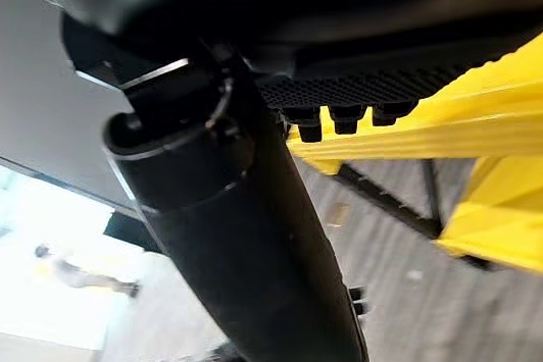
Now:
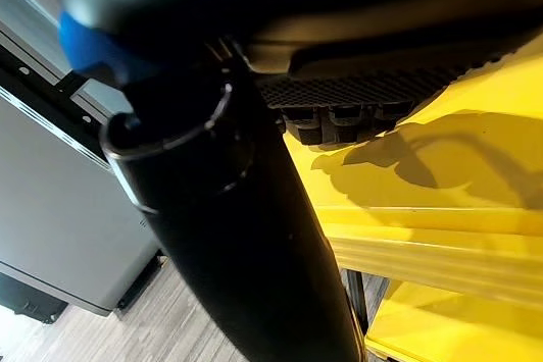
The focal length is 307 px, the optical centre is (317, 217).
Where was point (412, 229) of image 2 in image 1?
[486, 117]
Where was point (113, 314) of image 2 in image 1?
hidden
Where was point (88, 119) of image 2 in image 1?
hidden
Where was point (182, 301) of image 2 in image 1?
hidden
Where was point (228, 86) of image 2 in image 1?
on the gripper
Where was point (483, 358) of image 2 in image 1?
out of view
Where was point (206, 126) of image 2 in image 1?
on the gripper
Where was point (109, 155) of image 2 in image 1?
on the gripper
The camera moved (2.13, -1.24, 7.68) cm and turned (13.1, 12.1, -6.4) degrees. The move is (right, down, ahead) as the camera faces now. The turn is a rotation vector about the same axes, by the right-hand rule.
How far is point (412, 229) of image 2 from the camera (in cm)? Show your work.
In image 1: (486, 117)
Lens distortion: small
Corrected for the turn = (486, 117) rotated by (-13.1, -12.1, 6.4) degrees = (410, 209)
Disparity in y = 209 - 229 = -20 px
Pixels from centre = 209 - 217 = -8 px
Depth = (focal length * move down - pixels from centre * move ahead) / disparity = (307 * (-1.24) - (-8) * 7.68) / (-20) = (-380.68 - (-61.44)) / (-20) = -319.24 / (-20) = 16.0 cm
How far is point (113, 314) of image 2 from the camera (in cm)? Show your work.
In image 1: hidden, so can't triangulate
Depth by eye ~ 181.9 cm
